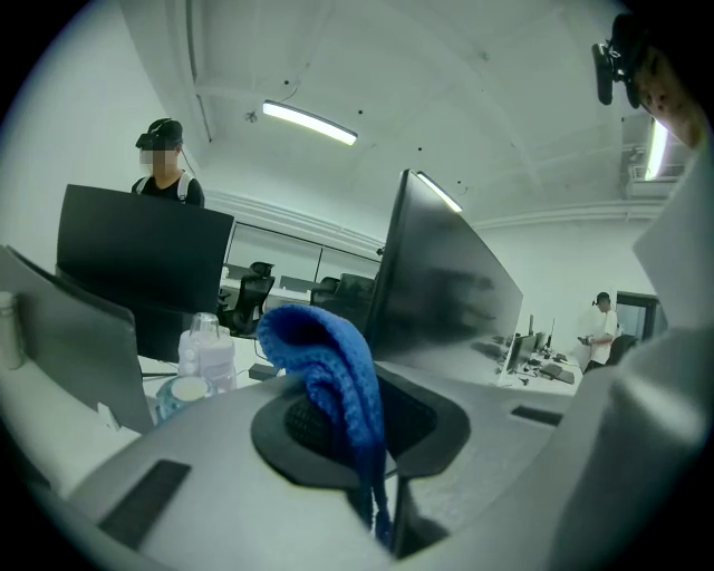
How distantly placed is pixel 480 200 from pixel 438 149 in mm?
1539

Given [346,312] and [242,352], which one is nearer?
[242,352]

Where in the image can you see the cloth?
(330, 373)

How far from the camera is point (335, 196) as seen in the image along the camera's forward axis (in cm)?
302.7

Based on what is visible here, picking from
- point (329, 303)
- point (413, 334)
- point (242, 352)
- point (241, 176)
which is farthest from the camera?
point (241, 176)

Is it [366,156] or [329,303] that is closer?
[329,303]

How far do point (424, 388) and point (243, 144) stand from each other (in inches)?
149.69

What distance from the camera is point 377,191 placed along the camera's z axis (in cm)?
327.6

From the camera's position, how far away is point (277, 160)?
2489 millimetres

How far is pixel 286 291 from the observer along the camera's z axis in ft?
9.261

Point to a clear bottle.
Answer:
(206, 352)

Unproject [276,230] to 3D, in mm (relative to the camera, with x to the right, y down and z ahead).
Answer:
(-1528, -1013, 2976)

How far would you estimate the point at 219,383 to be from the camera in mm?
155

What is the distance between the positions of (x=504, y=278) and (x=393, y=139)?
9.388ft

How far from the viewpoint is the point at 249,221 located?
2755mm

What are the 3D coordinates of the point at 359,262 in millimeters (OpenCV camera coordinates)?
(89, -475, 3886)

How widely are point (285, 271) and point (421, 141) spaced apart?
3237 millimetres

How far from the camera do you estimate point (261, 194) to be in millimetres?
2426

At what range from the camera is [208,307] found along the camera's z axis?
30.4cm
